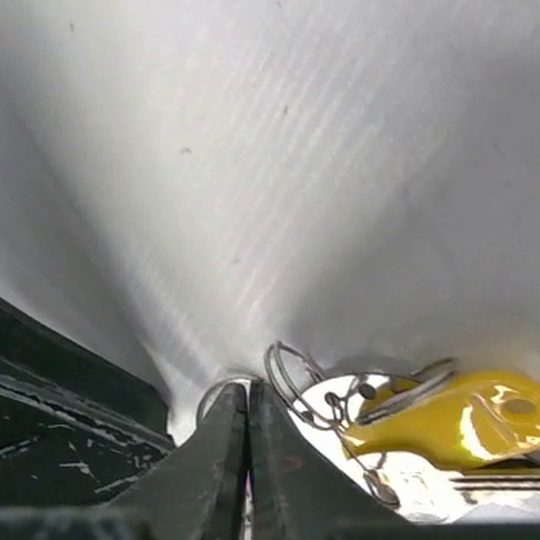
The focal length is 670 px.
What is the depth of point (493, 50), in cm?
10.4
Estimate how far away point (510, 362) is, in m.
0.127
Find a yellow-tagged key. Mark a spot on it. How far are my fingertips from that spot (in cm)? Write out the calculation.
Where the fingertips would meet: at (247, 394), depth ≈ 14.9 cm
Yellow-tagged key: at (485, 420), depth ≈ 13.0 cm
Ahead = object depth - fingertip depth = 13.0 - 14.9 = -1.9 cm
Right of the fingertips ≈ 4.7 cm
Down from the fingertips ≈ 0.3 cm
Straight-line distance = √(ahead² + right² + down²) = √((-1.9)² + 4.7² + 0.3²) = 5.1 cm
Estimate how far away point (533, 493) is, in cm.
13.4
